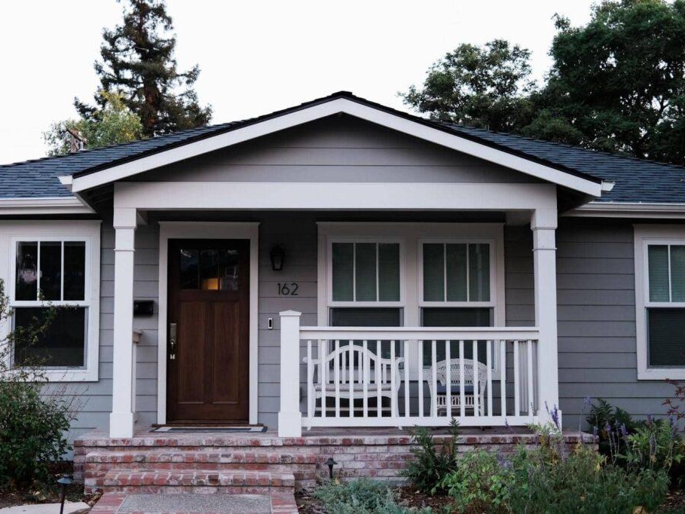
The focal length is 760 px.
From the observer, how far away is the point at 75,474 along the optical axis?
6.87m

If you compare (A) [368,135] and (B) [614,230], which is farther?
(B) [614,230]

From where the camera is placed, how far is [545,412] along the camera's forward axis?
6.90 meters

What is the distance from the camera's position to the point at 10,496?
20.5 ft

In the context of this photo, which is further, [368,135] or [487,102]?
[487,102]

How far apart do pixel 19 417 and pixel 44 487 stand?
0.64 m

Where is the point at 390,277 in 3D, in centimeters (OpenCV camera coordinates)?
(51, 22, 810)

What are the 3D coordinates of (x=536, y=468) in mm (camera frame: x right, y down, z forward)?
(1303, 1422, 5117)

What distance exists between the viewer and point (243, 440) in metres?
6.56

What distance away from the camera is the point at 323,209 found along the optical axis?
6967 mm

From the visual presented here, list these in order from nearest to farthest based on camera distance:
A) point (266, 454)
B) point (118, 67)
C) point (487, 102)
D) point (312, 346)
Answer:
point (266, 454)
point (312, 346)
point (487, 102)
point (118, 67)

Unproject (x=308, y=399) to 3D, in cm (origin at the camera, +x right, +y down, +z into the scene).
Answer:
(-31, 131, 693)

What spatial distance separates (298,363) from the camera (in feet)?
22.4

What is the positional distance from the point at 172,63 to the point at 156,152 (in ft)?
86.0

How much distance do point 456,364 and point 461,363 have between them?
68cm

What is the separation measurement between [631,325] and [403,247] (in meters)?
2.56

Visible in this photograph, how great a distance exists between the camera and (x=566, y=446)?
6.64 m

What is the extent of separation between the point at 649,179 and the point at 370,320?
3.79 m

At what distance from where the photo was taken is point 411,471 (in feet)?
21.0

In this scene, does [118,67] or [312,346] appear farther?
[118,67]

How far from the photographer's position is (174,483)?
6.11 meters

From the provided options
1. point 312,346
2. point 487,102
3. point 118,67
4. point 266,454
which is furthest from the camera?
point 118,67

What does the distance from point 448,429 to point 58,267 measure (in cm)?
433
